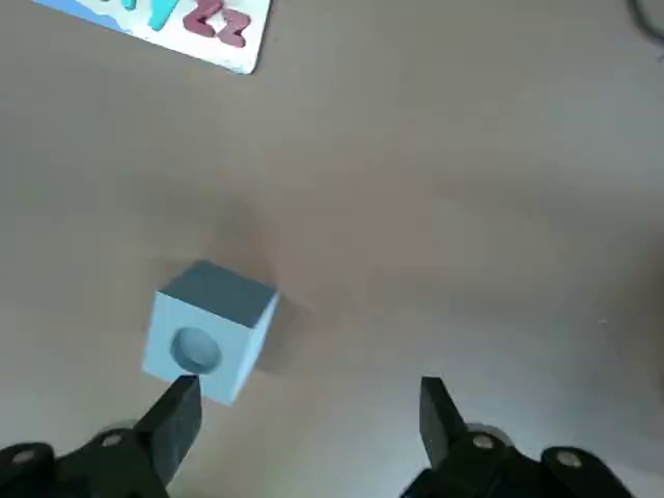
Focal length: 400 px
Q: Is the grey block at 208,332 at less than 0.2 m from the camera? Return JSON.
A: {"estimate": false}
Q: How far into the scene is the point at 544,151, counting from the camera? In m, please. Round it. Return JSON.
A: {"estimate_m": 0.34}
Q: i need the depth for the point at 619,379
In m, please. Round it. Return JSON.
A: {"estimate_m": 0.39}
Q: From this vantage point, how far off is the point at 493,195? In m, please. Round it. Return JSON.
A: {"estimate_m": 0.35}
